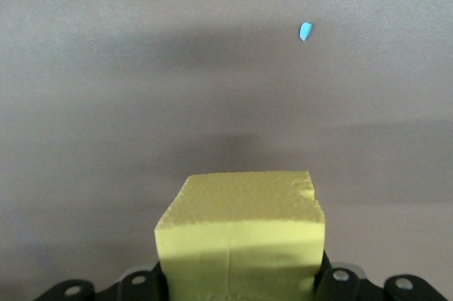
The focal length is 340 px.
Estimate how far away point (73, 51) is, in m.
0.26
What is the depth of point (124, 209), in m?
0.30
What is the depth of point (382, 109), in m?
0.25
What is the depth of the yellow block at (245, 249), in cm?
11.5
